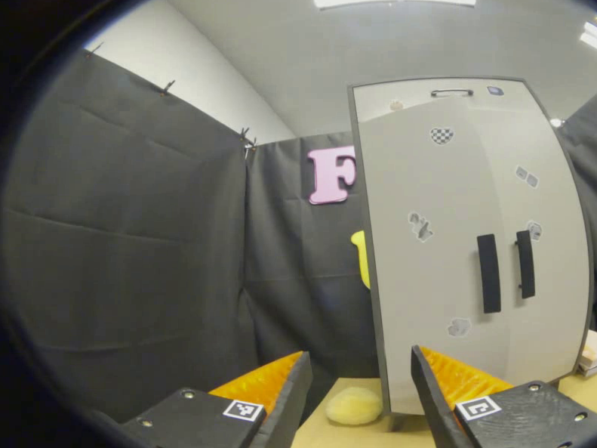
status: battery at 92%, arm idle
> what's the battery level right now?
92%
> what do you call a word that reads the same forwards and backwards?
a palindrome
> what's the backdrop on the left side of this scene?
dark fabric curtains
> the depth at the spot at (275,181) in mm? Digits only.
1235
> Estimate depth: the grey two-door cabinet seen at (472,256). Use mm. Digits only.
361
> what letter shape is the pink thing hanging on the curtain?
a capital f
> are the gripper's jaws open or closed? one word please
open
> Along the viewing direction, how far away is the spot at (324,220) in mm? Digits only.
1079
